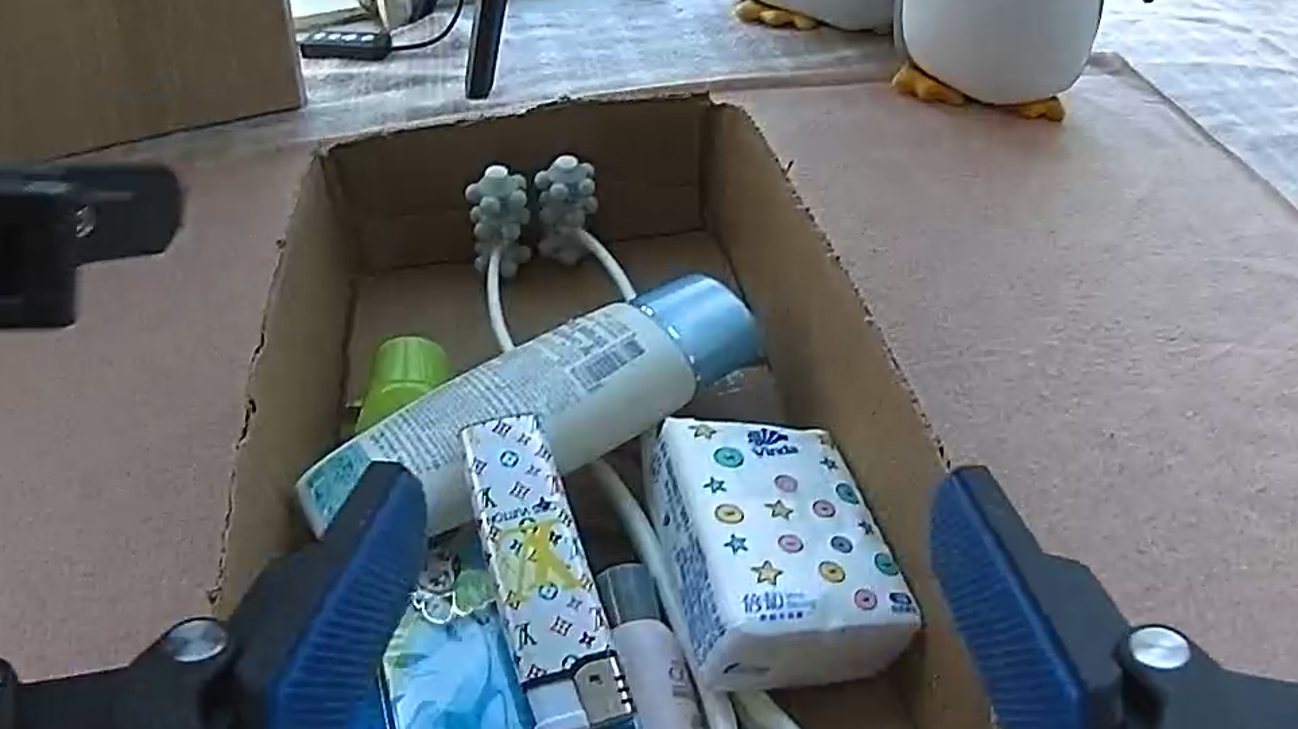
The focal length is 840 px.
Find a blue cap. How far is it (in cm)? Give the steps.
Position in the image: (719, 333)
Edge pixels: (670, 281), (742, 369)
Size in the image = √((742 − 670)² + (369 − 281)²) = 114 px
Real size ≈ 3.5 cm
Distance from the camera = focal length × real size / size in the image = 840 × 3.5 / 114 = 25.8 cm
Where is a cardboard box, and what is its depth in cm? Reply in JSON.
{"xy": [696, 193], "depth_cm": 34.8}
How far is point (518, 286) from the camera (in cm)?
32.9
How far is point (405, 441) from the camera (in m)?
0.21
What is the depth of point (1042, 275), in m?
0.34
